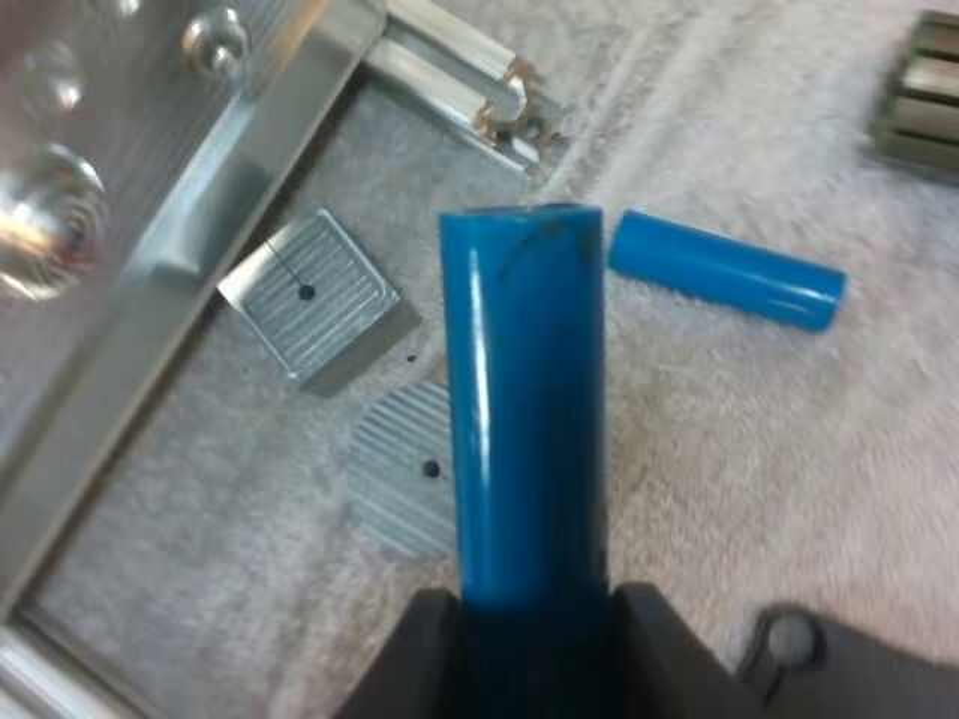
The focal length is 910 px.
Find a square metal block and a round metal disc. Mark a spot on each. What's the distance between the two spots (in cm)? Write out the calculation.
Square metal block: at (310, 294), depth ≈ 25.9 cm
Round metal disc: at (393, 492), depth ≈ 25.1 cm
Difference in the image plane ≈ 6.0 cm
Depth difference = 25.9 - 25.1 = 0.8 cm
Distance = sqrt(difference in the image plane^2 + depth difference^2) = sqrt(6.0^2 + 0.8^2) = 6.1 cm
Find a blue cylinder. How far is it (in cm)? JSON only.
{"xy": [528, 421], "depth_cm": 8.3}
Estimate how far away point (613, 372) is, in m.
0.272
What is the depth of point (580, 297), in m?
0.082
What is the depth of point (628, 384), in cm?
27.0
